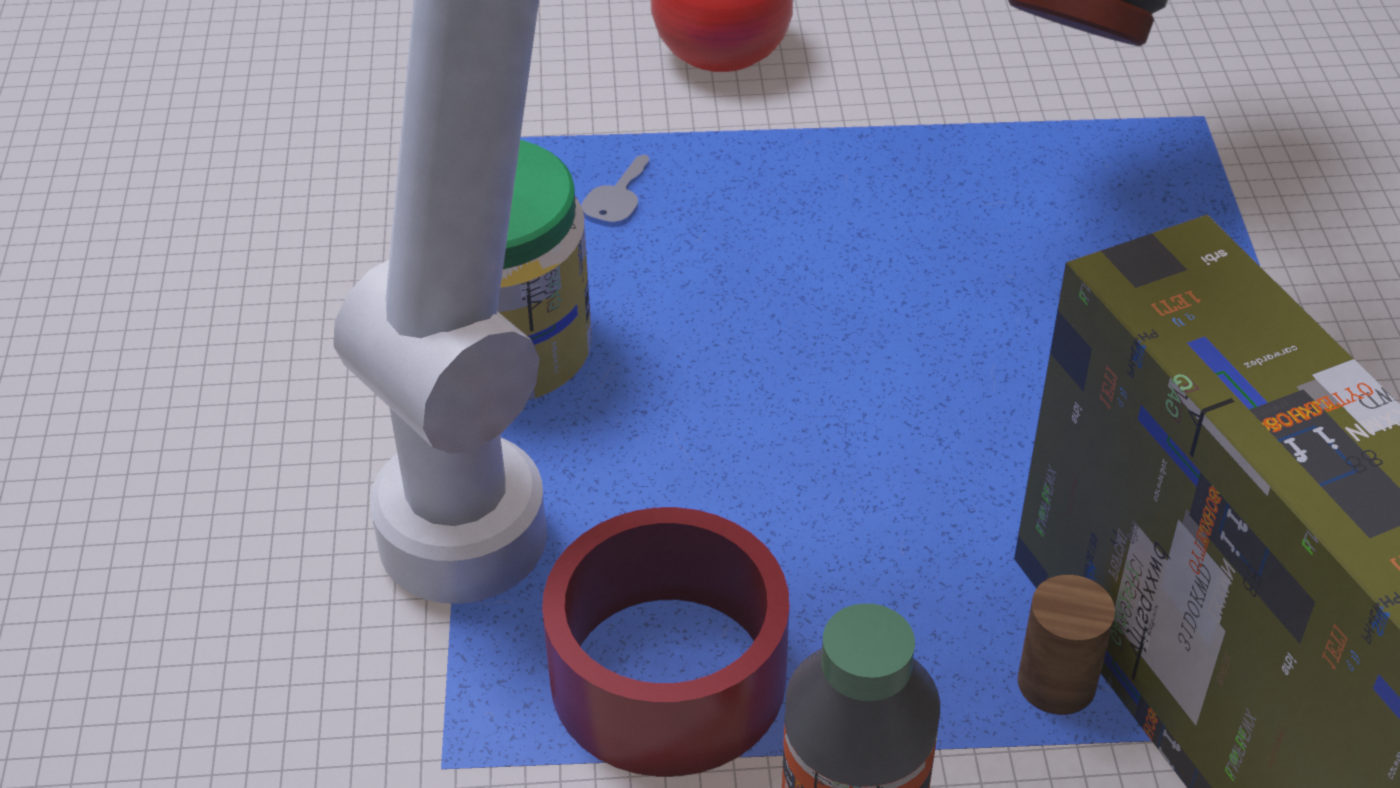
Q1. How far from the camera would you say the cylinder seen at x=1065, y=644 is?
A1. Around 70.6 centimetres.

Q2. please estimate depth for pixel x=444, y=195
A2. Around 65.6 centimetres.

Q3. From the camera, how far is the key seen at x=615, y=198?
A3. Around 94.9 centimetres.

Q4. Looking at this photo, what's the depth of pixel x=425, y=570?
A4. Around 75.8 centimetres.

Q5. What's the depth of the bottle seen at x=861, y=707 in this frame?
A5. Around 62.3 centimetres.

Q6. How far does pixel x=1316, y=138 lie from the point of view of this shot?
A6. Around 98.6 centimetres.

Q7. Pixel x=981, y=293 is how far from the camera?
A7. Around 90.4 centimetres.

